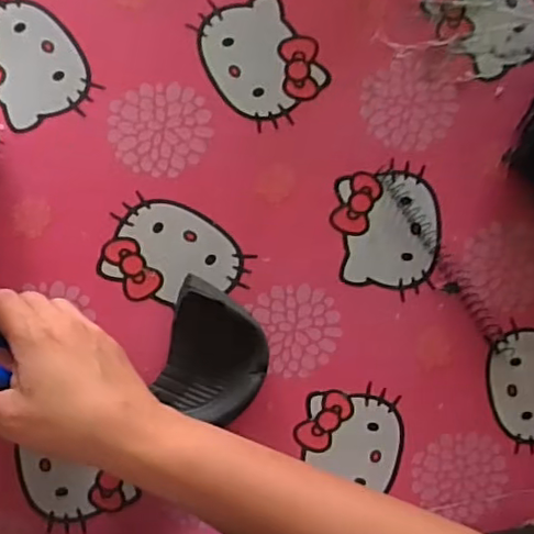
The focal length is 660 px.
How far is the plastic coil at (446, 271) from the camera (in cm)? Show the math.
Endpoints: (377, 174), (504, 350)
Physical size ≈ 14.9 cm
Size in the image = sqrt((504 - 377)^2 + (350 - 174)^2) = 217 px
Distance = focal length * physical size / size in the image = 660 * 14.9 / 217 = 45.3 cm
